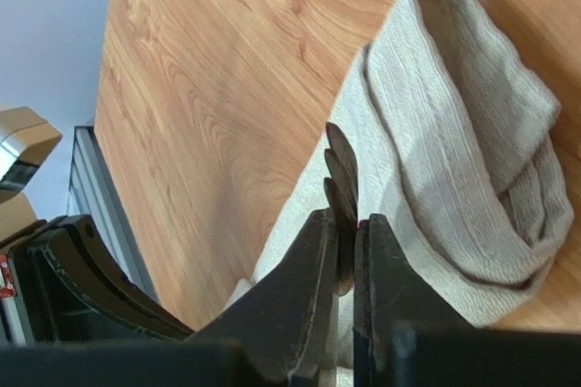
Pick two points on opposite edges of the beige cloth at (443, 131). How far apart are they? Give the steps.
True span ≈ 8.1 cm
Opposite edges: (360, 52), (561, 245)
Span in pixels = sqrt((561 - 360)^2 + (245 - 52)^2) = 279 px
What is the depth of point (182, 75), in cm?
42.2
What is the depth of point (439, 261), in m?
0.168
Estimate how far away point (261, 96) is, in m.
0.325
